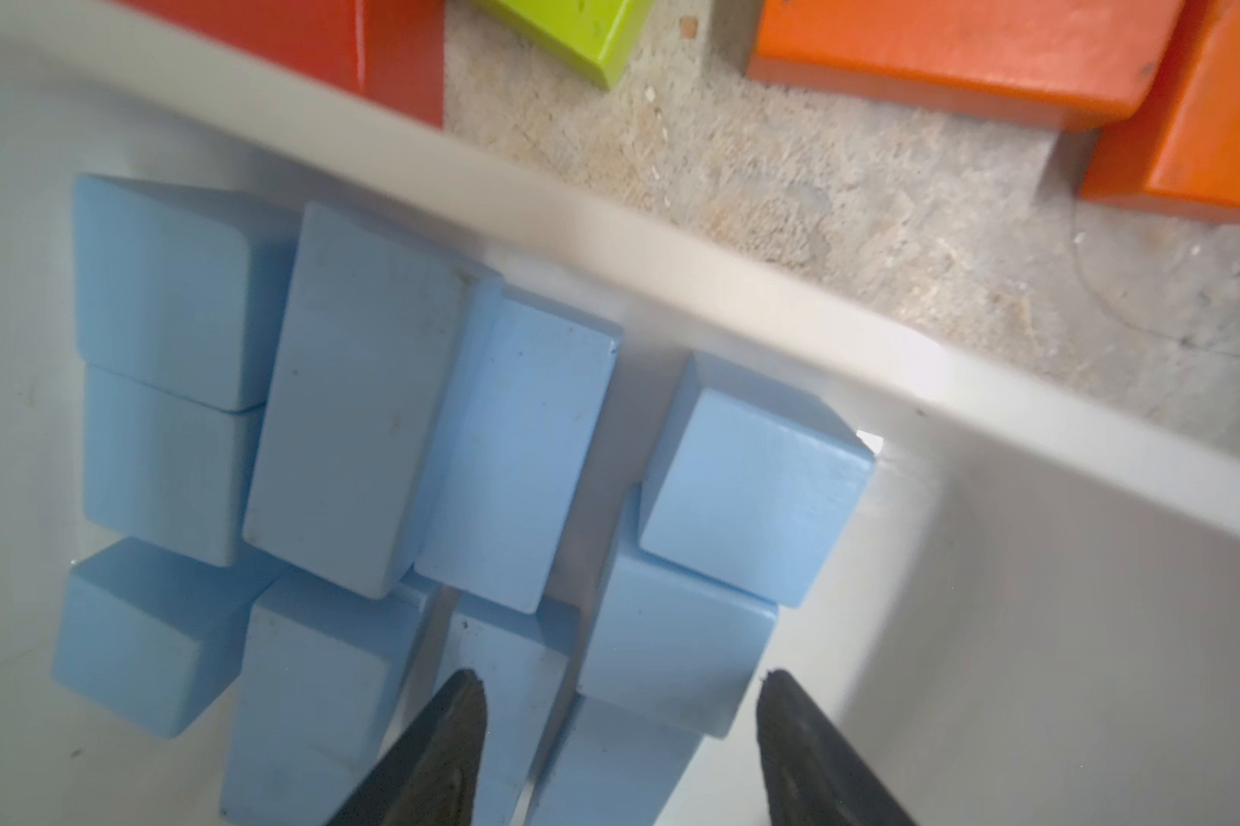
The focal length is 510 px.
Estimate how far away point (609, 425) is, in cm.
11.2
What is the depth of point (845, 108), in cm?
9.2
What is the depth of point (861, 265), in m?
0.098
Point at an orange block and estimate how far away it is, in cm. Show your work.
Pixel: (1011, 21)
Edges: (760, 25), (1173, 25)
Apparent span = 1173 - 760 = 413 px
Physical span ≈ 6.1 cm
Depth = focal length · physical span / apparent span = 510 · 6.1 / 413 = 7.5 cm
